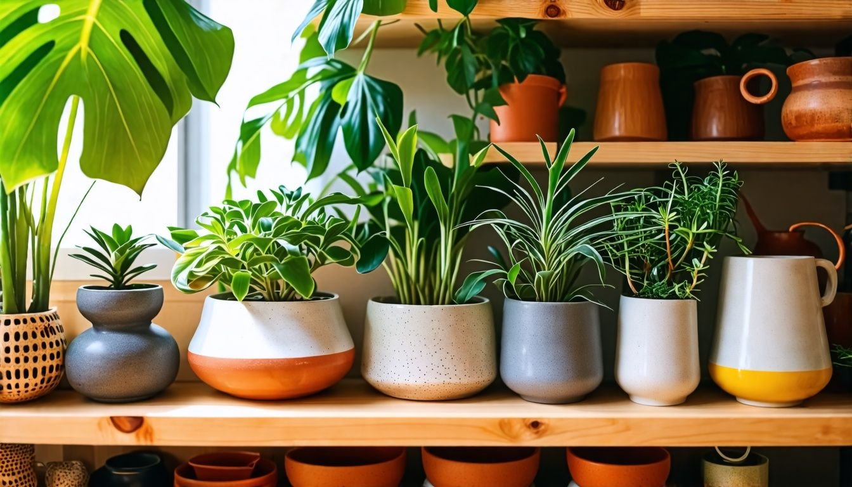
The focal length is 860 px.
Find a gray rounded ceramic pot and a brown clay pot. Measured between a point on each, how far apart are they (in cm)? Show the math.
Gray rounded ceramic pot: pixel (121, 345), depth ~ 107.9 cm
Brown clay pot: pixel (529, 110), depth ~ 111.1 cm
Difference across the image ~ 59.5 cm
Depth difference = 111.1 - 107.9 = 3.2 cm
Total distance = sqrt(difference across the image**2 + depth difference**2) = sqrt(59.5**2 + 3.2**2) = 59.6 cm
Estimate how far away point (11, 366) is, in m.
1.06
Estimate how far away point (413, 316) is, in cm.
108.0
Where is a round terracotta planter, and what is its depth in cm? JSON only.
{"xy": [272, 347], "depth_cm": 106.5}
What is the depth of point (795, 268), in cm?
105.1
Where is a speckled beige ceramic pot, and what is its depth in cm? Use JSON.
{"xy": [430, 349], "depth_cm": 107.5}
